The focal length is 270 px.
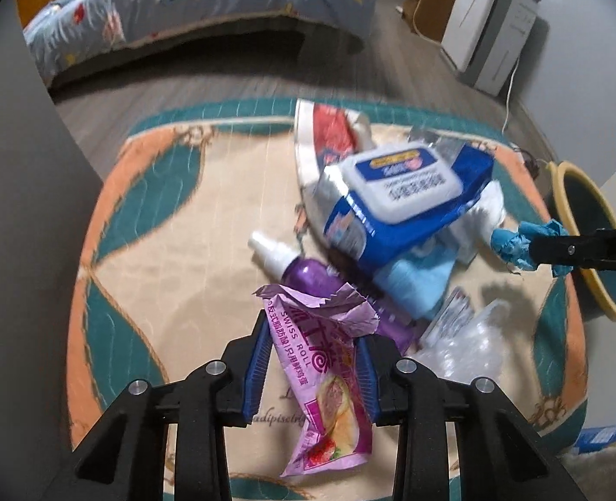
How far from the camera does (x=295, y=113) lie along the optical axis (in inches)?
9.87

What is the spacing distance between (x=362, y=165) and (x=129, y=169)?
0.223 metres

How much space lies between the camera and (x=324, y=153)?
22.4 cm

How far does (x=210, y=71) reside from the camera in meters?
0.728

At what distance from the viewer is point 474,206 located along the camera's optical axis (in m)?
0.208

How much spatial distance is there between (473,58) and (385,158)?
1.115 metres

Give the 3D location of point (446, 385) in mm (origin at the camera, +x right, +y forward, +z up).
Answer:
(44, 69, -43)

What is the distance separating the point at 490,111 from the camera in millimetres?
776

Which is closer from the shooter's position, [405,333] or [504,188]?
[405,333]

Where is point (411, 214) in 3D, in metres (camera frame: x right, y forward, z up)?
(0.070, 0.171, 0.025)

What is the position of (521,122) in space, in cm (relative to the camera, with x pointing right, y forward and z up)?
(89.4, 75.7, 53.8)

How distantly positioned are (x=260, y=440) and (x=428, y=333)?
0.133 metres

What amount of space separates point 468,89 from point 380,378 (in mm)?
1244

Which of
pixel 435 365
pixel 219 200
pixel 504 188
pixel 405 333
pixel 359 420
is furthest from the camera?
pixel 504 188

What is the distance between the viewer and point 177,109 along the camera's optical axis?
25.8 centimetres

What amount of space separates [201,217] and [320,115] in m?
0.144

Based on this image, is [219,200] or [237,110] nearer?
[219,200]

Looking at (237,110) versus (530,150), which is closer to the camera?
(237,110)

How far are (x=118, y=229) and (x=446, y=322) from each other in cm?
27.7

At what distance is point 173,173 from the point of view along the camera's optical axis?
22.3 centimetres

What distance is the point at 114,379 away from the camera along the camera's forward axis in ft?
0.463

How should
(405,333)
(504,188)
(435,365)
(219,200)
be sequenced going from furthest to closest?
(504,188) → (219,200) → (405,333) → (435,365)

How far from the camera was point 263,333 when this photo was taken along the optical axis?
0.099m
